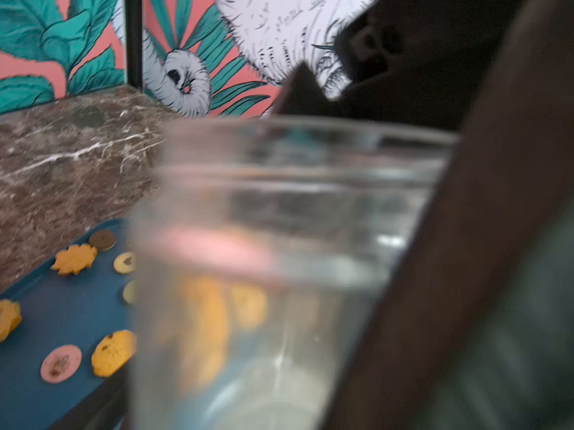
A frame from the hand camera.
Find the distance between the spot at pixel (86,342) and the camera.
Maybe 26.8 centimeters.
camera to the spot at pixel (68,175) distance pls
About 40.0 centimeters.
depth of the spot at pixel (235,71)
I'd estimate 60.3 centimeters.
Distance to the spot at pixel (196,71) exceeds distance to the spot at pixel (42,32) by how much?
Around 17.1 centimeters deeper.
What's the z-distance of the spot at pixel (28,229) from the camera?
About 32.3 centimeters.
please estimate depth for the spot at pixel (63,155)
Approximately 42.2 centimeters.
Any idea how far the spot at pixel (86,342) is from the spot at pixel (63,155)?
They're about 32.9 centimeters apart.
